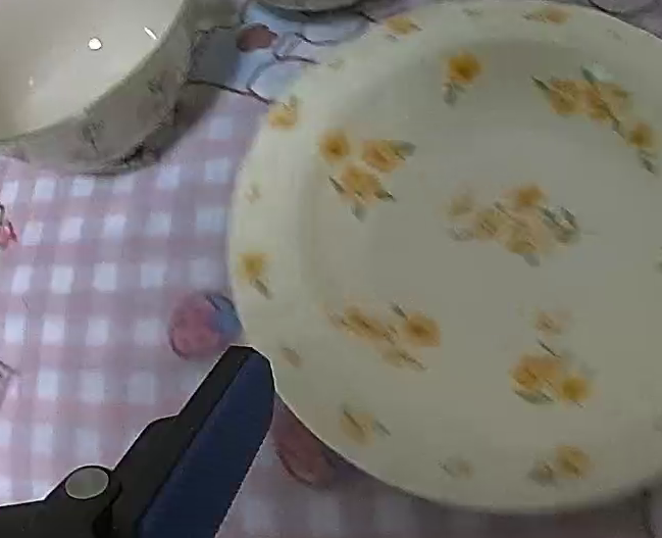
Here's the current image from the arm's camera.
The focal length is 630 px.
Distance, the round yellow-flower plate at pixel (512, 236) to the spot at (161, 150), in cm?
16.7cm
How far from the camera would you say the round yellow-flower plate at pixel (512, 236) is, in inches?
9.2in
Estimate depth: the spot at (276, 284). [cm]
21.5cm
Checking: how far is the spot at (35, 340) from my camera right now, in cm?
26.1cm
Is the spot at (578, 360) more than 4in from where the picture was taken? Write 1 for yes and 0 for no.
1
